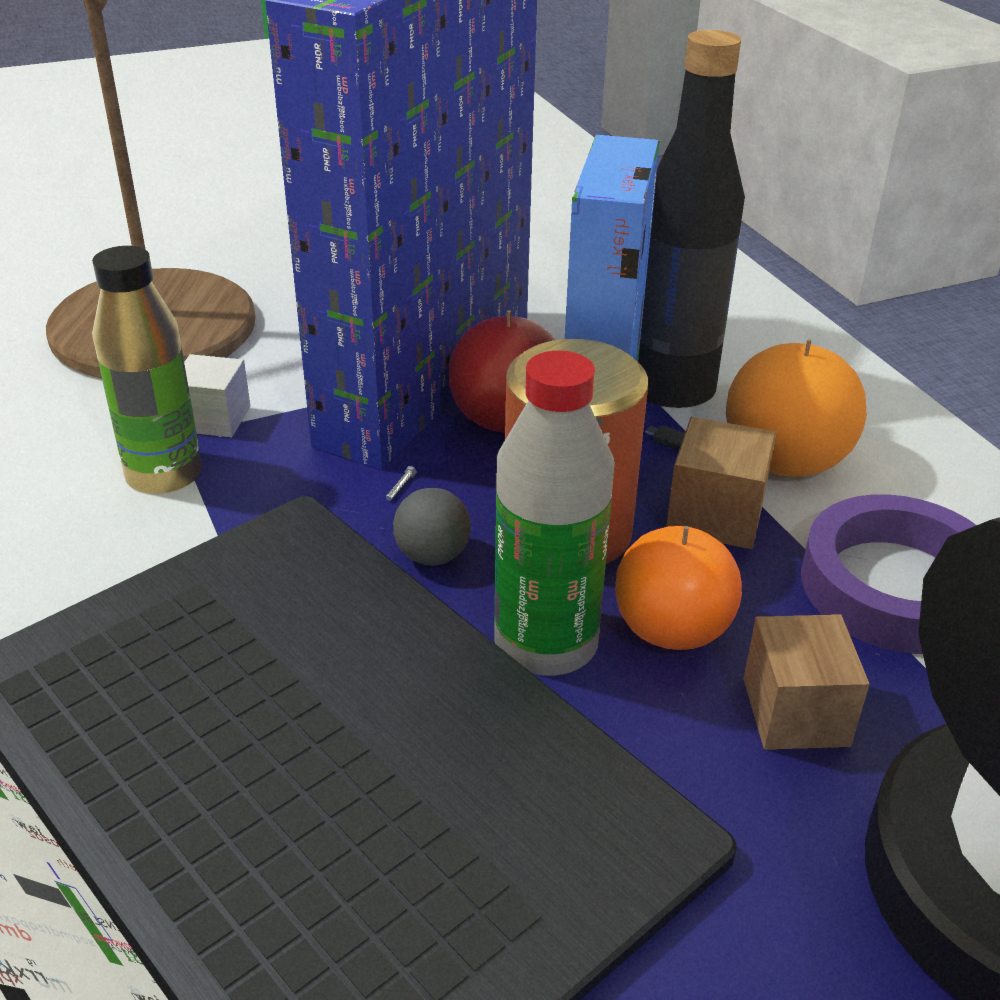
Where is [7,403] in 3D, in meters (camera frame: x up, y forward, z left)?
(0.064, 0.785, 0.326)

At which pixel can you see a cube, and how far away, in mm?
[721, 480], 652 mm

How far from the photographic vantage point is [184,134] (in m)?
1.166

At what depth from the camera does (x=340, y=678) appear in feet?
1.888

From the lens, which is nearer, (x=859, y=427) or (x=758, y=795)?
(x=758, y=795)

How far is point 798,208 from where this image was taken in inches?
93.64

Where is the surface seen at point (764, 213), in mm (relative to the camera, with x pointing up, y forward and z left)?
(602, 2491, -556)

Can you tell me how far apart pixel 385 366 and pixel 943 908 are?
41.1cm

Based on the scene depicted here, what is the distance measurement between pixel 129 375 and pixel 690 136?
1.149 ft

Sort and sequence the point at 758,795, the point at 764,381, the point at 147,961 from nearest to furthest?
the point at 147,961 → the point at 758,795 → the point at 764,381

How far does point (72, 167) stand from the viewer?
1.098 metres

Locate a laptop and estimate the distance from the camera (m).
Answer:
(315,793), 0.520 m

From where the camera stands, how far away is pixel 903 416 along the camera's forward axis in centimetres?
78.7

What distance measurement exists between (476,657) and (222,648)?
127 mm

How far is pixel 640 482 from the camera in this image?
0.724m

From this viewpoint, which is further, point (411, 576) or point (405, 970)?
point (411, 576)

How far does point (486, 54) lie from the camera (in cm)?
69.4

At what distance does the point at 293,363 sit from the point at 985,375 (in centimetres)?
161.5

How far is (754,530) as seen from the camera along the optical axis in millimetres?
666
